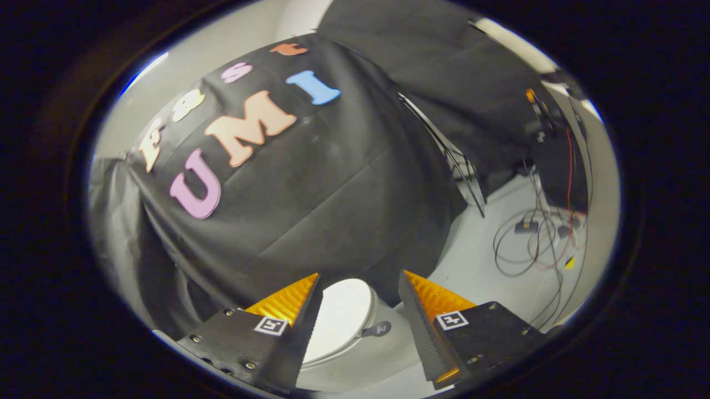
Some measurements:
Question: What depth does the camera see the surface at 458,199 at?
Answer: 110.8 centimetres or so.

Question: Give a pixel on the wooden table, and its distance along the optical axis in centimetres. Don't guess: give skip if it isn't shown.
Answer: skip

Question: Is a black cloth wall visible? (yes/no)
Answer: Yes

